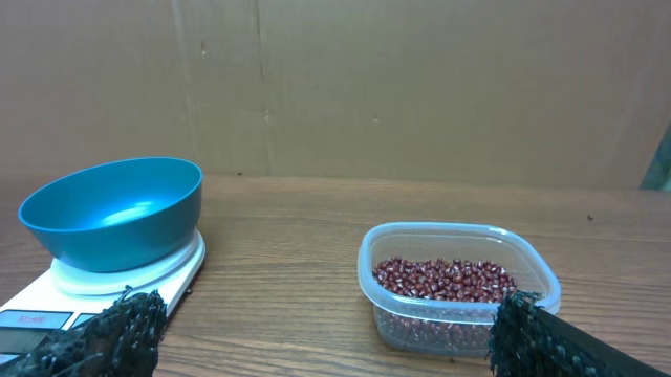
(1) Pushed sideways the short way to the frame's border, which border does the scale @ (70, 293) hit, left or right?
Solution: left
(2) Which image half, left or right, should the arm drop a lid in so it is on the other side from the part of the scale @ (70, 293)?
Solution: right
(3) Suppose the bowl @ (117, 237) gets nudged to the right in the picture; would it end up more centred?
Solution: yes
